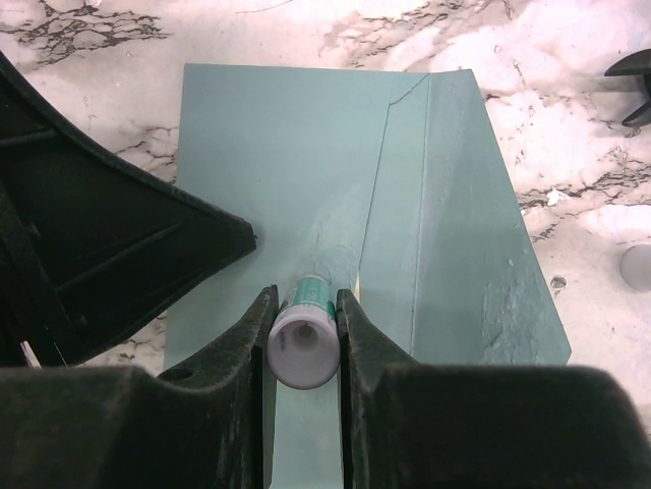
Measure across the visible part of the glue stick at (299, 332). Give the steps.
Real span ≈ 1.8 cm
Edges: (270, 332), (337, 332)
Span in the image = 337 - 270 = 67 px
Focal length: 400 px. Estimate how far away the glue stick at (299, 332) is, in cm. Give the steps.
Distance from the camera = focal length · real span / span in the image = 400 · 1.8 / 67 = 10.7 cm
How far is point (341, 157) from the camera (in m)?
0.177
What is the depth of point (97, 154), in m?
0.112
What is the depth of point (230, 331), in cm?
10.3
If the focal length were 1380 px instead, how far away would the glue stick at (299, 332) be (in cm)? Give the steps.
Distance from the camera = focal length · real span / span in the image = 1380 · 1.8 / 67 = 37.1 cm
